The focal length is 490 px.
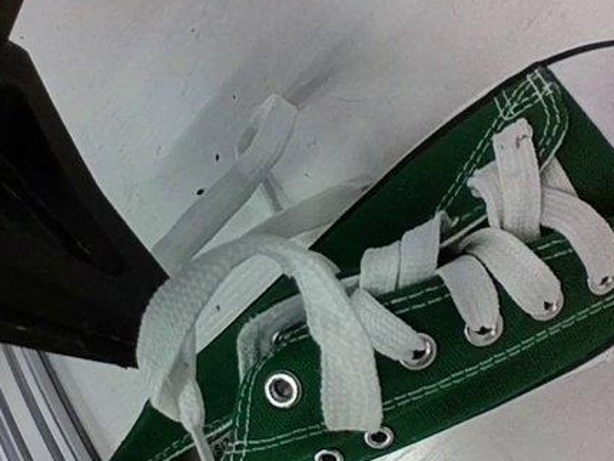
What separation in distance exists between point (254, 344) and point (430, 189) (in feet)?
0.223

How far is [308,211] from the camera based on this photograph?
0.629 feet

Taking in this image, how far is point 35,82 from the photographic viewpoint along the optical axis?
0.098 metres

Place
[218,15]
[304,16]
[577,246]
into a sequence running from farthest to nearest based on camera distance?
[218,15], [304,16], [577,246]

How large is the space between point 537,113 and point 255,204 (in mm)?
120

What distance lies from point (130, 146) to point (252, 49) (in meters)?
0.081

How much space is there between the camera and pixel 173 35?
0.242 meters

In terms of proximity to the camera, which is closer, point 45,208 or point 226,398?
point 45,208

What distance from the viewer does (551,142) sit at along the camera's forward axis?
118mm

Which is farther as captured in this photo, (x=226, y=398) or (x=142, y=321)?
(x=226, y=398)

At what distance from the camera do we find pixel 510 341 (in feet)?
0.372

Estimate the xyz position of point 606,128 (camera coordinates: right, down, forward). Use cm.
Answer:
(8.0, -2.8, 11.4)

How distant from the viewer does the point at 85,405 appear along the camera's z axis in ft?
0.775

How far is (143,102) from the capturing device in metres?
0.243

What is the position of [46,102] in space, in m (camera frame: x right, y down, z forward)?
(-0.058, -0.030, 0.098)

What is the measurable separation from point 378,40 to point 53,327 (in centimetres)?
16.6

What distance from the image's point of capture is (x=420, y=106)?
18.1 cm

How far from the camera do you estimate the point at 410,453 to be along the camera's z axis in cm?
16.4

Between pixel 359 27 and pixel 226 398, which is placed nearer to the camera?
pixel 226 398

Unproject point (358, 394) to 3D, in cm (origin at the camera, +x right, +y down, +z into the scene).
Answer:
(0.8, 2.6, 7.6)

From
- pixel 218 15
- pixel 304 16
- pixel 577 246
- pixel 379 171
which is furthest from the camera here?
pixel 218 15

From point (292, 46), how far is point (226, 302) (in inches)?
4.55
